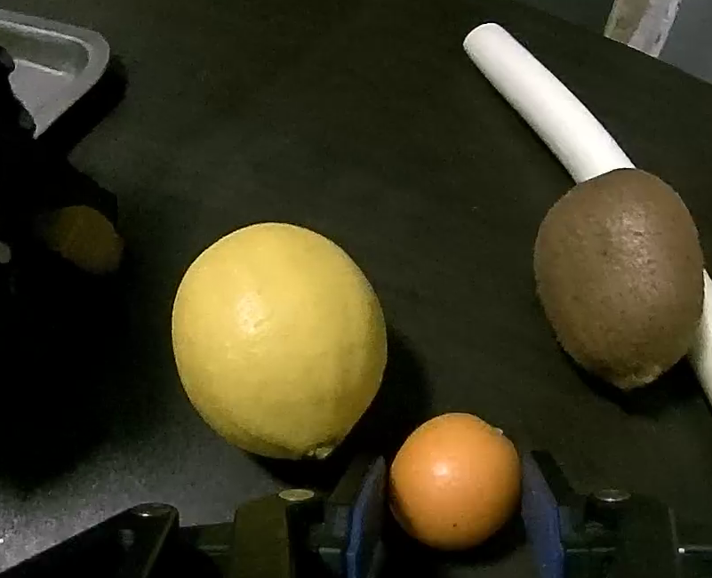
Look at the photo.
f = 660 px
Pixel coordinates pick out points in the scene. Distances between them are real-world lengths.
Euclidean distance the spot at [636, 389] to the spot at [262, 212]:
14 cm
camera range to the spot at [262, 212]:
24 cm
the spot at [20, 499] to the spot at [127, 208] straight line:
11 cm
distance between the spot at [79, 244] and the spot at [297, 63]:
14 cm
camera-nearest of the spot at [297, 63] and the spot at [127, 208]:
the spot at [127, 208]
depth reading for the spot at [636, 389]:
20 cm
